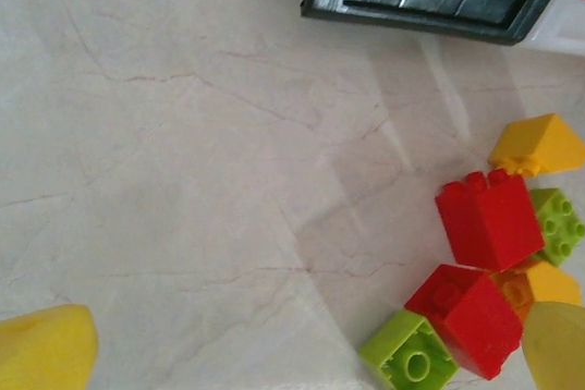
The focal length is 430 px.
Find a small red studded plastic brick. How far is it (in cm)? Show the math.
Location: (477, 324)
Edge pixels: (445, 342), (498, 291)
Size in the image = sqrt((498 - 445)**2 + (342 - 291)**2) = 74 px
Actual size ~ 3.4 cm
Distance = focal length * actual size / size in the image = 430 * 3.4 / 74 = 19.8 cm
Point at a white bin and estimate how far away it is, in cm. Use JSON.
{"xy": [576, 26], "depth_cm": 22.3}
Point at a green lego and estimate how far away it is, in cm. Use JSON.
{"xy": [406, 356], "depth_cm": 18.9}
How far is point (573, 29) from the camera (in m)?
0.223
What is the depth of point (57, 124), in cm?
16.8
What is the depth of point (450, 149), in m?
0.234
